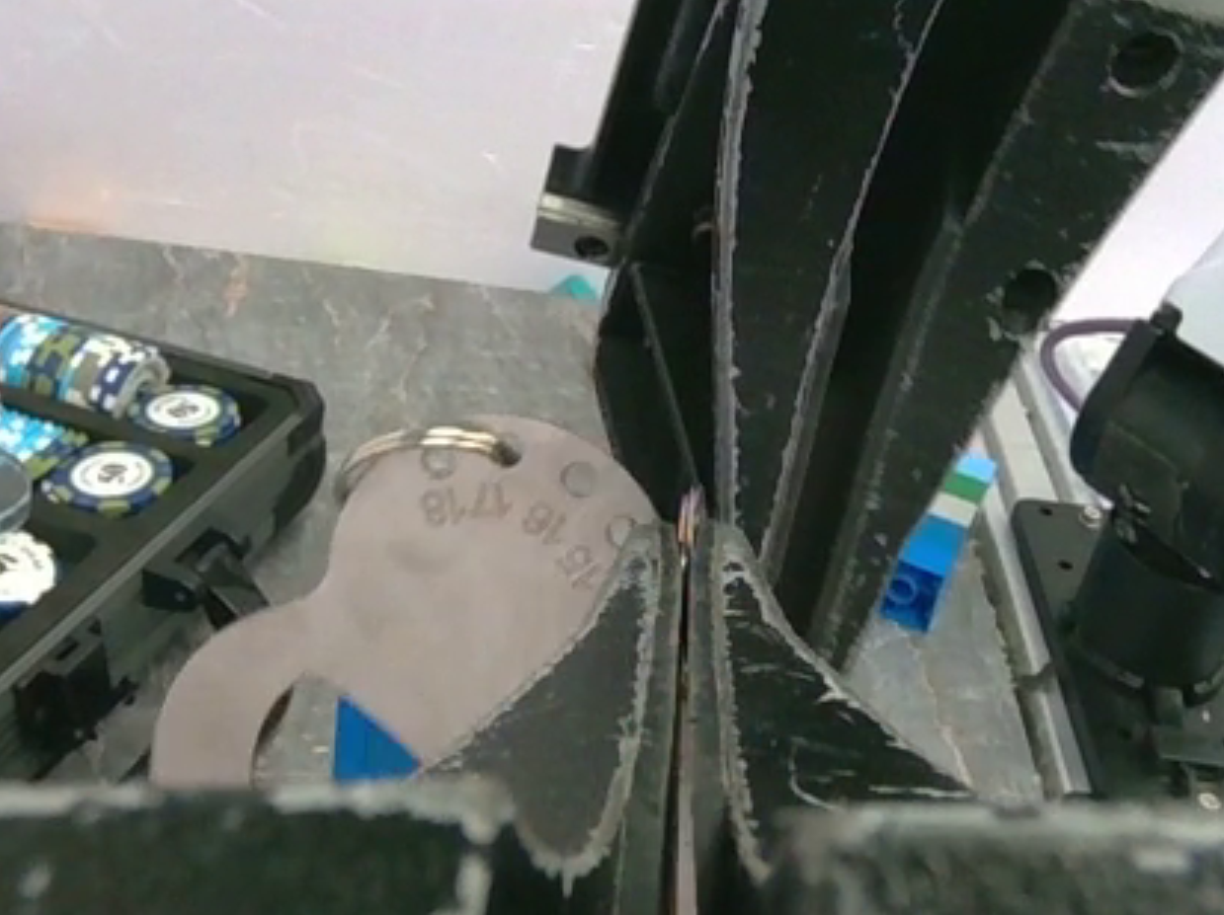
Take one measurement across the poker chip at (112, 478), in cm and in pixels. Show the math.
Physical size ≈ 3.7 cm
Opposite edges: (61, 468), (165, 489)
Size in the image = sqrt((165 - 61)^2 + (489 - 468)^2) = 106 px
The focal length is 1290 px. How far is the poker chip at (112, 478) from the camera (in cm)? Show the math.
Depth = focal length * physical size / size in the image = 1290 * 3.7 / 106 = 45.0 cm
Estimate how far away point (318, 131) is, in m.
0.73
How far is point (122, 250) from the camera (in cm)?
70.7
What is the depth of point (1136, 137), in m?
0.15
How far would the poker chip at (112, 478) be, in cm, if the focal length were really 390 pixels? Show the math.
Depth = focal length * physical size / size in the image = 390 * 3.7 / 106 = 13.6 cm
